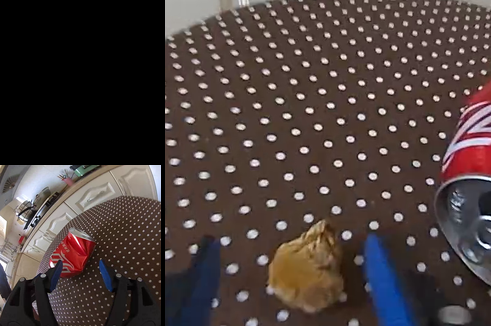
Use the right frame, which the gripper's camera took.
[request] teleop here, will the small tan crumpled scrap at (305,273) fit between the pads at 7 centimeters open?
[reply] Yep.
